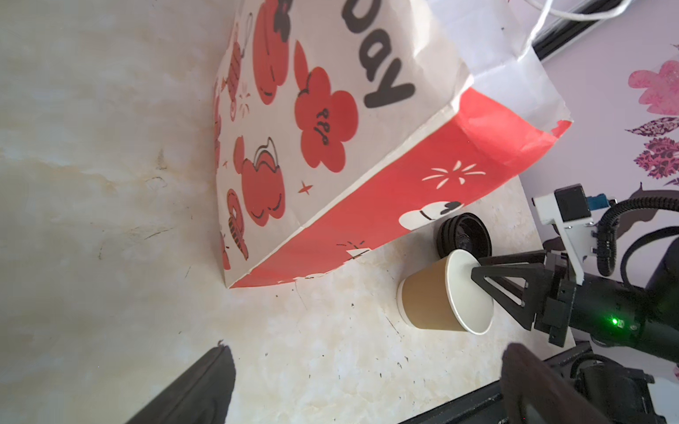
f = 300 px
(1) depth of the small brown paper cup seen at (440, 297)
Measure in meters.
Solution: approximately 0.323 m
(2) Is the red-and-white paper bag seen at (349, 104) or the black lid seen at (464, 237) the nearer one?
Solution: the red-and-white paper bag
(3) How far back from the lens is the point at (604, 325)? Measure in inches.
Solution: approximately 10.8 in
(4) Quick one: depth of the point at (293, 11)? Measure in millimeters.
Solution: approximately 135 mm
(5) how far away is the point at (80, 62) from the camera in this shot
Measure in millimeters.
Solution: approximately 277 mm
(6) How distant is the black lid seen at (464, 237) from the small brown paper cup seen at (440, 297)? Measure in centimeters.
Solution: approximately 19.3 cm
